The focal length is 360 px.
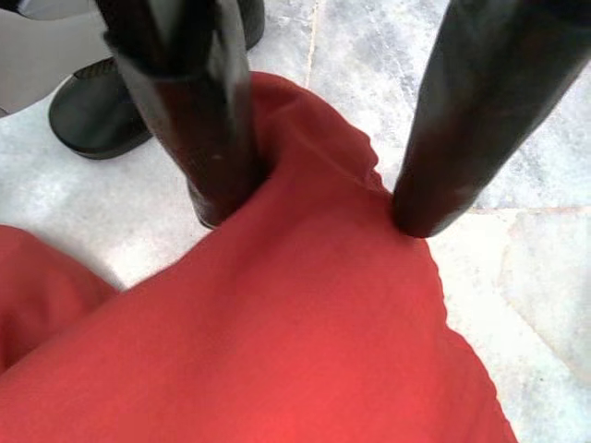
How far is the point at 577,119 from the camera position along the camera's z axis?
0.414 m

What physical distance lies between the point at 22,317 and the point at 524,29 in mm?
307

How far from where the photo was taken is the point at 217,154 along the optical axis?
0.061m

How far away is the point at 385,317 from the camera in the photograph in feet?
0.228

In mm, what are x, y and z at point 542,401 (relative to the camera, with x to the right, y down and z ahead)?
(238, 171, 351)

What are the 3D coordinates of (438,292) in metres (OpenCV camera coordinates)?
(0.032, 0.015, 0.083)

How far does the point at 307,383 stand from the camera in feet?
0.199

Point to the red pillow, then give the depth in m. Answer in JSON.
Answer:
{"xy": [276, 341], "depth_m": 0.062}

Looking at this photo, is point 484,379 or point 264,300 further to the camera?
point 484,379

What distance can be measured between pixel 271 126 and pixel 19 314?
0.831 ft

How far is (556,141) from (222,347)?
0.472 meters

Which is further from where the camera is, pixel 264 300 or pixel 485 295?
pixel 485 295

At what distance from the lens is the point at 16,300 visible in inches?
9.80

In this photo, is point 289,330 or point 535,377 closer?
point 289,330

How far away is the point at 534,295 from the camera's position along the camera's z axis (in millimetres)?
372

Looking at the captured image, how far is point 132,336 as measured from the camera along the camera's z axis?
2.47 inches

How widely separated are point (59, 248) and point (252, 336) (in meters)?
0.315

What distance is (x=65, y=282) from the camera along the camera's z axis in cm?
27.4
